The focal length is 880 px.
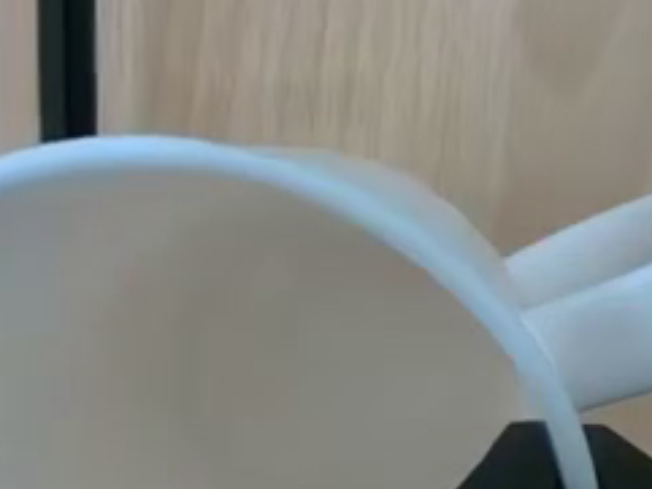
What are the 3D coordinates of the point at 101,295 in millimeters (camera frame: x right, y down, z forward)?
(-29, 7, 124)

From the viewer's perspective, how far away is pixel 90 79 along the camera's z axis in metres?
0.216

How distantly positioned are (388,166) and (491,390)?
0.088 m

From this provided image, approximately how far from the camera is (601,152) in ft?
0.661

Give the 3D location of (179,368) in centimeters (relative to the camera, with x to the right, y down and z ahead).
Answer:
(-2.1, 1.8, 13.3)

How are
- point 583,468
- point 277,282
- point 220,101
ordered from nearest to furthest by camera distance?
point 583,468 → point 277,282 → point 220,101

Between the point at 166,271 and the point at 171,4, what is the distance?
3.88 inches

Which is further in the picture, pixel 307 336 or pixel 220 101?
pixel 220 101

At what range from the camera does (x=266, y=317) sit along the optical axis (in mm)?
132

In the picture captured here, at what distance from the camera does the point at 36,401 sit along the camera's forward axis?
0.126 meters

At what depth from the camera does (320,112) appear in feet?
0.677

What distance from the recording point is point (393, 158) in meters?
0.206

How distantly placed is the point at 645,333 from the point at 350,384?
0.161 ft

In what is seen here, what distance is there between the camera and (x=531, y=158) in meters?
0.203

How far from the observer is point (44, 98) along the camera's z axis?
0.236 meters

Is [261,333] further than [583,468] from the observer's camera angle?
Yes

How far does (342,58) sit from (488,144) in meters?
0.039

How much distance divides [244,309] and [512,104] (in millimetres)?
99

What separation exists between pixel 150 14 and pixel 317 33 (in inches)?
1.46

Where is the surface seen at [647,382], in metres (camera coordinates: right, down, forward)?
(0.039, 0.017, 0.100)

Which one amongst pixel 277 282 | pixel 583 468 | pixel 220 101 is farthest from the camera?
pixel 220 101

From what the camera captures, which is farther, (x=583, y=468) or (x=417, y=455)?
(x=417, y=455)

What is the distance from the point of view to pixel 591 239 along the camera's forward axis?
124 mm
